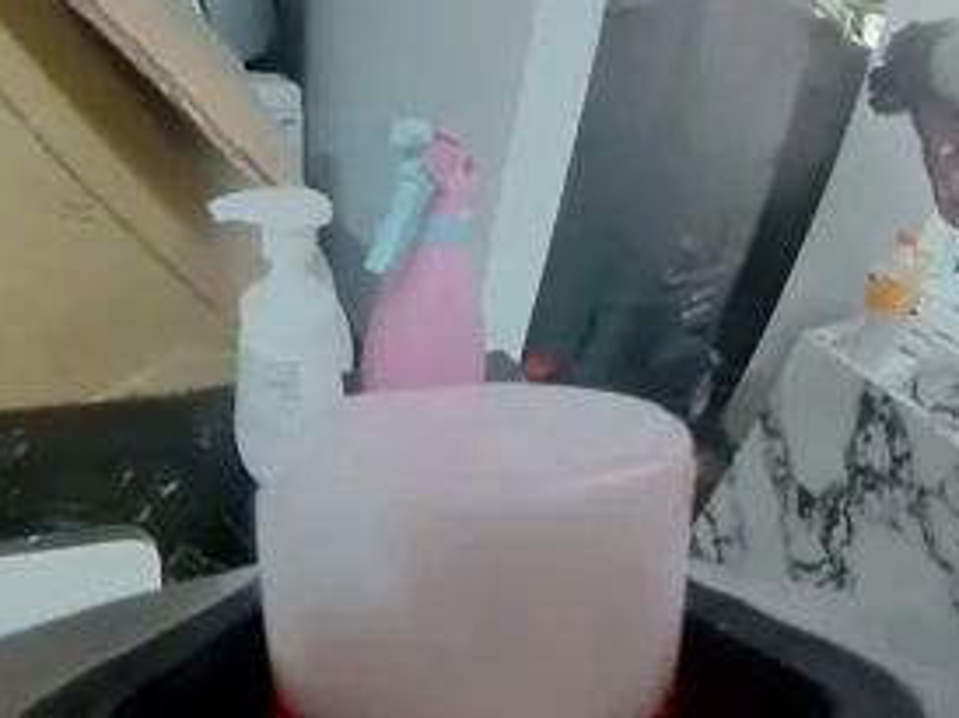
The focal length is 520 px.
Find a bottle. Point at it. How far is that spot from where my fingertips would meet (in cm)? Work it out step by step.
Where the fingertips would meet: at (504, 558), depth ≈ 11.0 cm
Bottle: at (288, 316), depth ≈ 24.1 cm
Forward = object depth - fingertip depth = 24.1 - 11.0 = 13.1 cm
Right of the fingertips ≈ -9.3 cm
Down from the fingertips ≈ -5.3 cm
Straight-line distance = √(forward² + right² + down²) = √(13.1² + (-9.3)² + (-5.3)²) = 16.9 cm
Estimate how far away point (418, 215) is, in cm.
26.8
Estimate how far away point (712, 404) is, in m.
1.36
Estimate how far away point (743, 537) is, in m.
0.87
